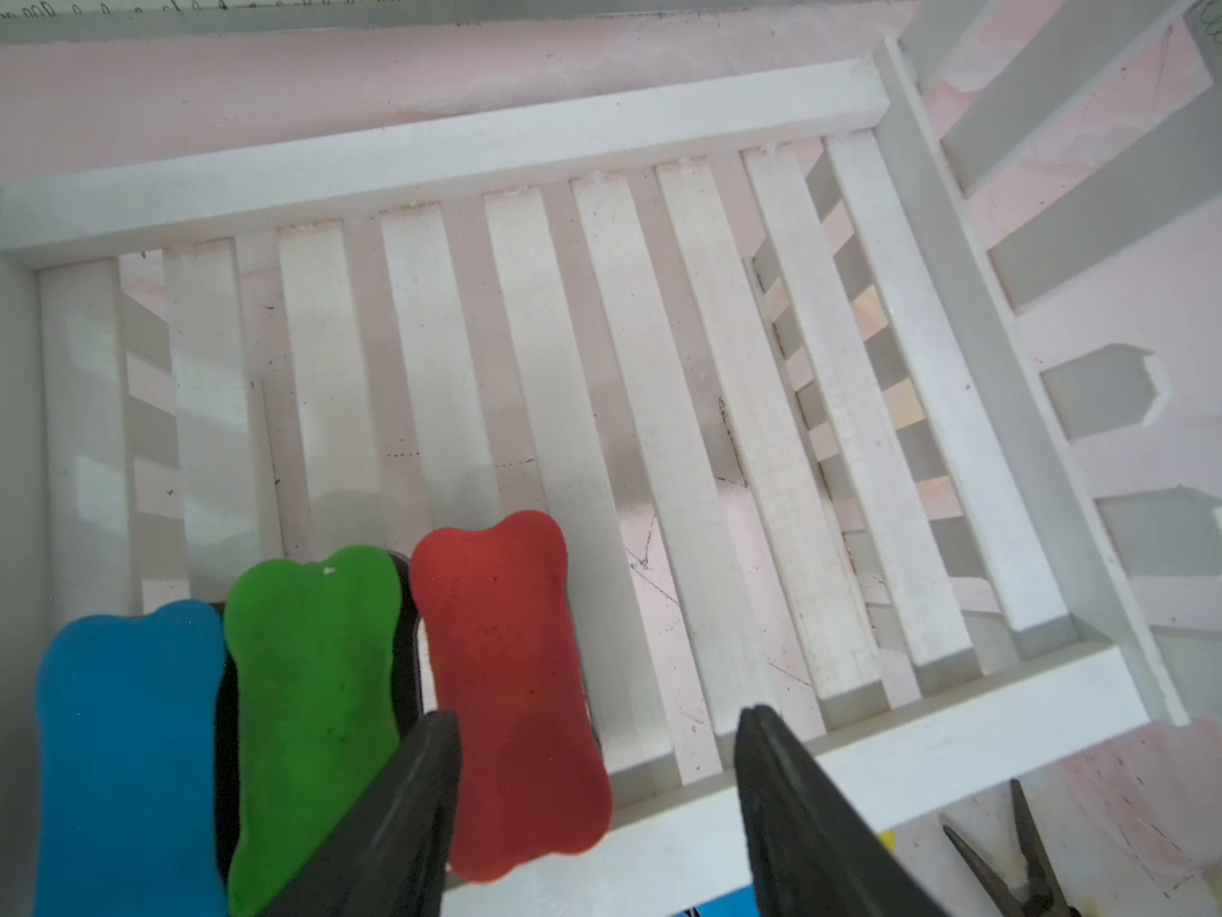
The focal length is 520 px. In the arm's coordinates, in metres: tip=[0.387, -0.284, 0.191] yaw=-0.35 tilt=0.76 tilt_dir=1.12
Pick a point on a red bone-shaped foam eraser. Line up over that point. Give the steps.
Red bone-shaped foam eraser: at (509, 689)
Going straight down, the gripper lands at: (589, 714)
Gap right in the image ≈ -0.018 m
Gap up in the image ≈ 0.005 m
Image right, in the arm's axes = (cos(yaw), sin(yaw)) = (cos(-0.35), sin(-0.35)) = (0.939, -0.343)
Image up, in the arm's axes = (-sin(yaw), cos(yaw)) = (0.343, 0.939)
Move = gap right · image right + gap up · image up = -0.018 · (0.939, -0.343) + 0.005 · (0.343, 0.939) = (-0.015, 0.011) m
Target = tip + move = (0.387, -0.284) + (-0.015, 0.011) = (0.372, -0.273) m
Length of the move = √((-0.015)² + 0.011²) = 0.019 m
Lined up before moving (within 0.02 m)? 0.019 < 0.02, so yes
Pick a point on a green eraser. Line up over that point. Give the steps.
Green eraser: at (311, 714)
Going straight down, the gripper lands at: (589, 714)
Gap right in the image ≈ -0.060 m
Gap up in the image ≈ 0.001 m
Image right, in the arm's axes = (cos(yaw), sin(yaw)) = (cos(-0.35), sin(-0.35)) = (0.939, -0.343)
Image up, in the arm's axes = (-sin(yaw), cos(yaw)) = (0.343, 0.939)
Move = gap right · image right + gap up · image up = -0.060 · (0.939, -0.343) + 0.001 · (0.343, 0.939) = (-0.056, 0.022) m
Target = tip + move = (0.387, -0.284) + (-0.056, 0.022) = (0.331, -0.262) m
Length of the move = √((-0.056)² + 0.022²) = 0.060 m
Lined up before moving (within 0.02 m)? 0.060 ≥ 0.02, so no
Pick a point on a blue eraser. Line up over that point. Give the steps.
Blue eraser: at (130, 753)
Going straight down, the gripper lands at: (589, 714)
Gap right in the image ≈ -0.096 m
Gap up in the image ≈ -0.006 m
Image right, in the arm's axes = (cos(yaw), sin(yaw)) = (cos(-0.35), sin(-0.35)) = (0.939, -0.343)
Image up, in the arm's axes = (-sin(yaw), cos(yaw)) = (0.343, 0.939)
Move = gap right · image right + gap up · image up = -0.096 · (0.939, -0.343) + (-0.006) · (0.343, 0.939) = (-0.092, 0.027) m
Target = tip + move = (0.387, -0.284) + (-0.092, 0.027) = (0.295, -0.257) m
Length of the move = √((-0.092)² + 0.027²) = 0.096 m
Lined up before moving (within 0.02 m)? 0.096 ≥ 0.02, so no
